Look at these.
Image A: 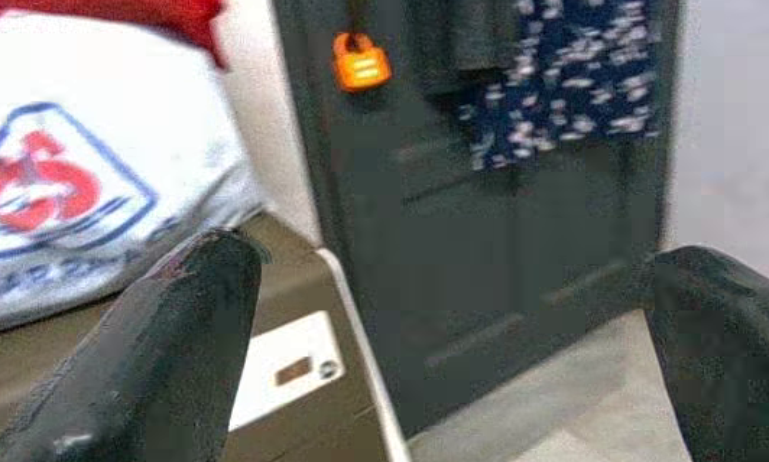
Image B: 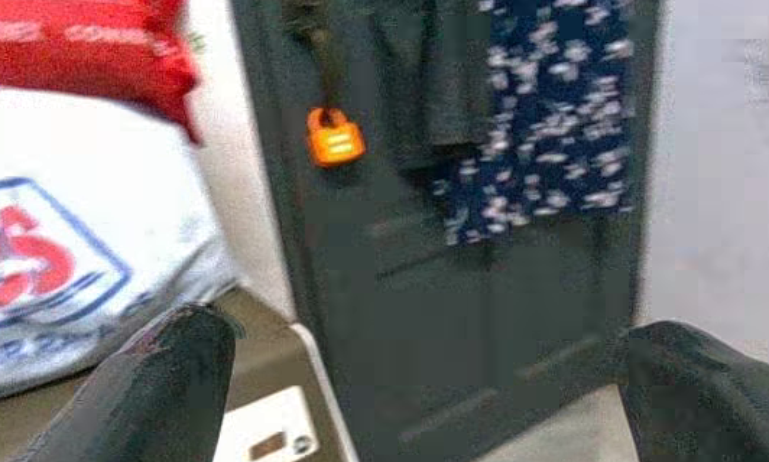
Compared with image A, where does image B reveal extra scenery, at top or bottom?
Top
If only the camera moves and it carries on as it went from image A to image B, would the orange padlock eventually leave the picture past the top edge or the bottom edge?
The bottom edge
